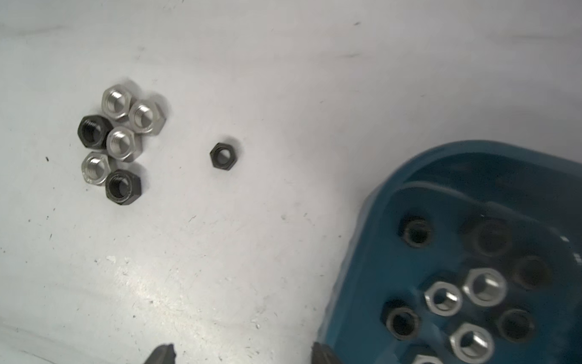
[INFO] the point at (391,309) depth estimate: 20.2 cm
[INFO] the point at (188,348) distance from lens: 20.7 cm
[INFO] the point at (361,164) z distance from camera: 21.7 cm
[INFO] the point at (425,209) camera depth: 21.3 cm
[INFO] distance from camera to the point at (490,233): 20.3 cm
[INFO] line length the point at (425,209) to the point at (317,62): 12.3 cm
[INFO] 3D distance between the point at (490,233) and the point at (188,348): 22.3 cm
